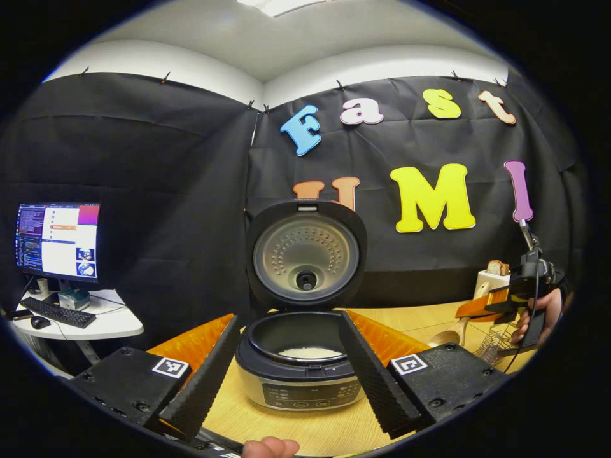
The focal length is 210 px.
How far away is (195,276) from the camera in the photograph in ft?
2.642

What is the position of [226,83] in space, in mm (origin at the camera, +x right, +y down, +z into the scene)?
(-642, -1422, 1206)

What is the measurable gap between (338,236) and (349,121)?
0.799 metres

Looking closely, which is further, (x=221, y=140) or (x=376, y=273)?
(x=221, y=140)

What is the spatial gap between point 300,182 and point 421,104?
2.472 feet

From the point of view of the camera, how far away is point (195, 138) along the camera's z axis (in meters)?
0.808

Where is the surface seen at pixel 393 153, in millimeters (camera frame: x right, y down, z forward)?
(368, -353, 735)

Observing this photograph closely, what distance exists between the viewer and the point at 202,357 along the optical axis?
0.251ft

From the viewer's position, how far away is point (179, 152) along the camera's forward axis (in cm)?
75.6

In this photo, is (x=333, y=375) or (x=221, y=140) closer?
(x=333, y=375)

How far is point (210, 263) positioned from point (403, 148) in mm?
1031

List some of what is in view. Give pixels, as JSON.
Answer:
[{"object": "bench", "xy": [324, 429]}, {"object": "separate white side table", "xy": [118, 324]}]

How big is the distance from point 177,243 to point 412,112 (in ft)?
4.116

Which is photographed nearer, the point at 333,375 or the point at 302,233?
the point at 333,375

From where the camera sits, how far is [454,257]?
0.601 meters

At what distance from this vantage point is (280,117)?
3.384 feet

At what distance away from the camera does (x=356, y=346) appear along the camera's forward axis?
10.2 centimetres

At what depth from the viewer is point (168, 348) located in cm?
7.5
